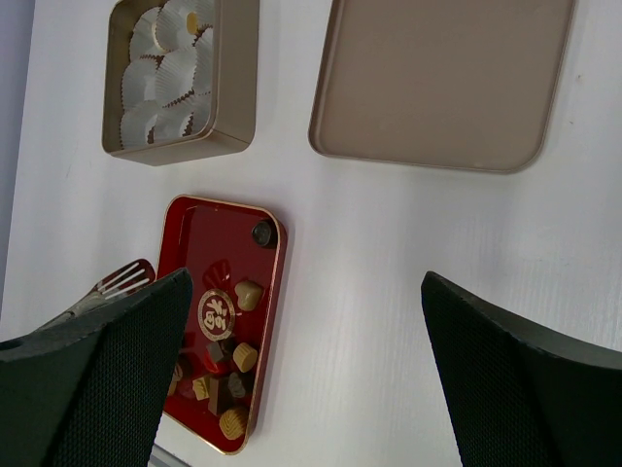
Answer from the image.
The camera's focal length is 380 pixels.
In order to align with the red tray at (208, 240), should the arm translate left or right? Left
How far ahead of the fingertips is the chocolate at (240, 381), measured along the gripper's pointing direction? ~0.040 meters
How far does the arm still need to advance before the fingertips are even with the red tray? ~0.177 meters
The chocolate at (240, 381) is on the left or the right of the end effector? Left
